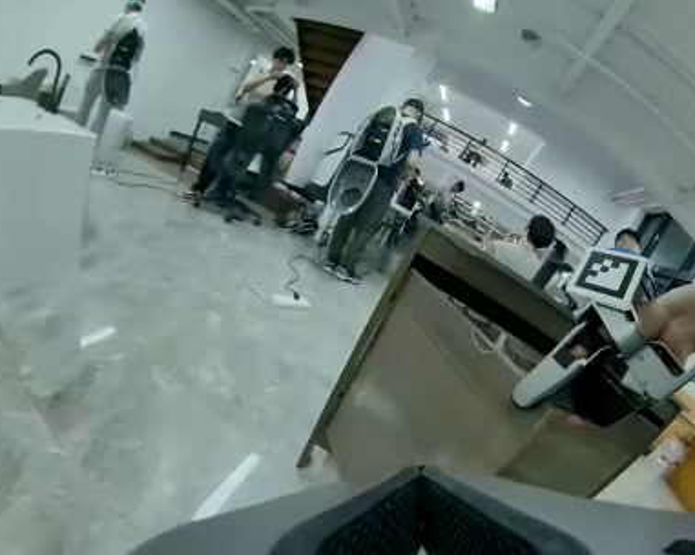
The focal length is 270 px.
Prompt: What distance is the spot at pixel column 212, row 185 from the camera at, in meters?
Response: 2.795

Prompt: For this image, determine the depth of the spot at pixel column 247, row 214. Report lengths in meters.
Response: 2.890

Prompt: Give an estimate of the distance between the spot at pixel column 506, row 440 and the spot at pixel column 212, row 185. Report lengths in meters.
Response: 3.199

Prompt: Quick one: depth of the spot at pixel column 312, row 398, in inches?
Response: 39.8

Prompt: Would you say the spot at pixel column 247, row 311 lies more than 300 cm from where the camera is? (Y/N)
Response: N.

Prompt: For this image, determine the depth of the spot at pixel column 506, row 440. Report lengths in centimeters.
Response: 22.4

